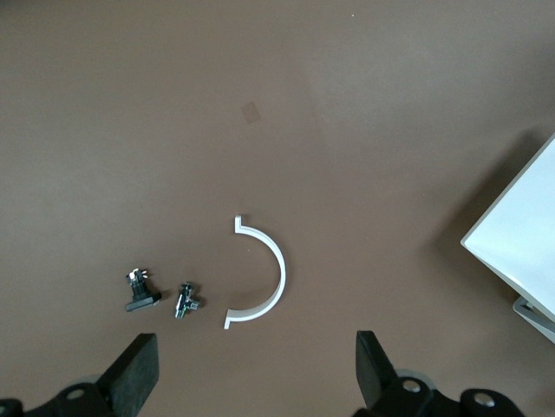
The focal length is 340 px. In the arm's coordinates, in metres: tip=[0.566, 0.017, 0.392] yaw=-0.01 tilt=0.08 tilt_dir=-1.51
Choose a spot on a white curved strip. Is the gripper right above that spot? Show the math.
White curved strip: pixel (247, 314)
Where the gripper would land: (272, 210)
Error right in the image ≈ -0.046 m
Error up in the image ≈ -0.178 m
Image right, in the arm's axes = (cos(yaw), sin(yaw)) = (cos(-0.01), sin(-0.01)) = (1.000, -0.010)
Image up, in the arm's axes = (-sin(yaw), cos(yaw)) = (0.010, 1.000)
Move = error right × image right + error up × image up = -0.046 × (1.000, -0.010) + (-0.178) × (0.010, 1.000) = (-0.048, -0.178) m
Goal = tip + move = (0.566, 0.017) + (-0.048, -0.178) = (0.518, -0.161) m
Distance to move = √((-0.048)² + (-0.178)²) = 0.184 m
Lined up (within 0.02 m)? 0.184 ≥ 0.02, so no
